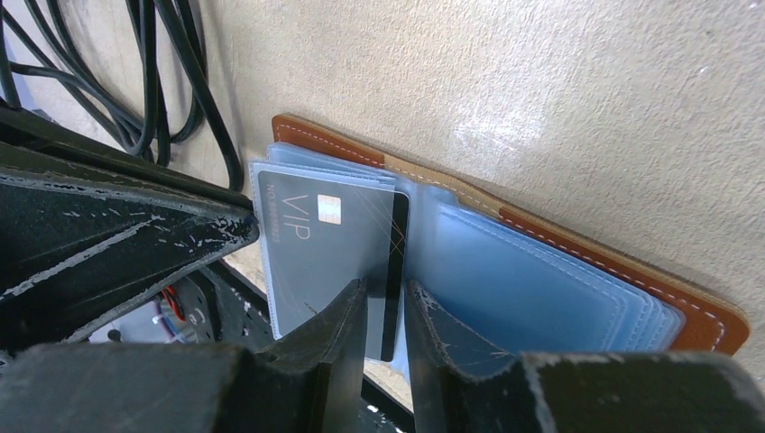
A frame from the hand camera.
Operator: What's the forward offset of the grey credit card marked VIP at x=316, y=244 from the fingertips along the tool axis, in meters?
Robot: about 0.012 m
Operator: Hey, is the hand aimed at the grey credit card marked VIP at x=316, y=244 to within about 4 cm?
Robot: yes
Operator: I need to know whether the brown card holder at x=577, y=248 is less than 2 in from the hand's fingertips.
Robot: no
